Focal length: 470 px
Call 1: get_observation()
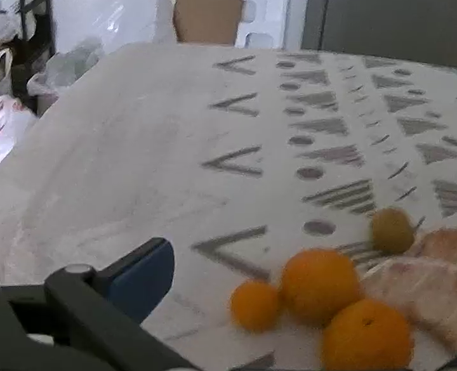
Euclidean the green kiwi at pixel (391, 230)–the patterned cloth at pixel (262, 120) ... 0.153 m.
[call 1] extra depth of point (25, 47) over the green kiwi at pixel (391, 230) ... 1.323 m.
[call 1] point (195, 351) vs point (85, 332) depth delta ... 0.130 m.
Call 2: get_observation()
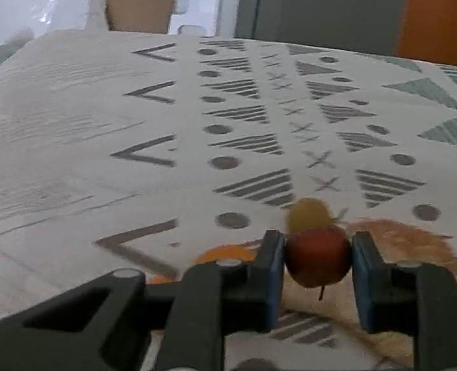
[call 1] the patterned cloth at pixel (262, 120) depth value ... 0.371 m.
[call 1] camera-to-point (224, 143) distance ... 0.345 m.
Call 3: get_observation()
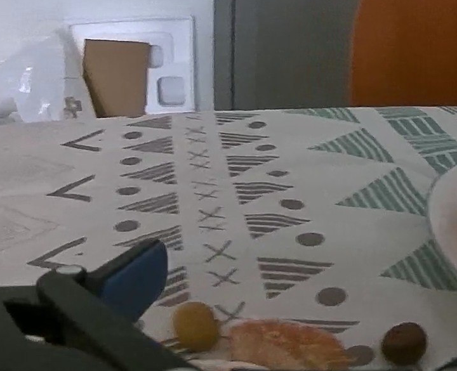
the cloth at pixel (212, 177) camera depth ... 0.395 m.
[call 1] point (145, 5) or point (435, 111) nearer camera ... Point (435, 111).
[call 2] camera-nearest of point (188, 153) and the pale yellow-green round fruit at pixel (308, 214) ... The pale yellow-green round fruit at pixel (308, 214).
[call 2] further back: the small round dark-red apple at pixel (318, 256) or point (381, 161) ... Point (381, 161).
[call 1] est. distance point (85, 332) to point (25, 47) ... 1.746 m.
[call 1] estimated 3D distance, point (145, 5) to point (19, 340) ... 1.548 m.
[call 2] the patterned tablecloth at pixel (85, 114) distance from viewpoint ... 0.338 m.
